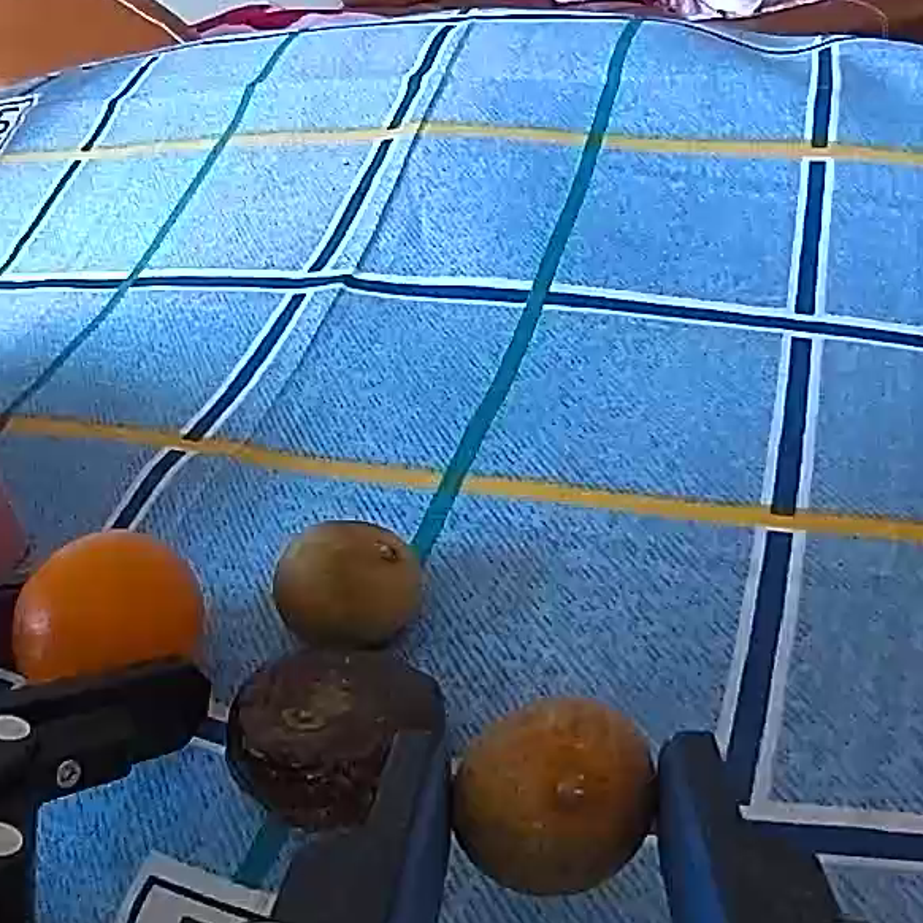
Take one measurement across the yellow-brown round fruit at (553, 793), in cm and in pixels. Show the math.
Real size ≈ 2.5 cm
Endpoints: (553, 697), (553, 896)
Size in the image = 896 - 697 = 199 px
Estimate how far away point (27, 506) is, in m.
0.238
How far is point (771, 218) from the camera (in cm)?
29.3
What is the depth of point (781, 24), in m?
2.070
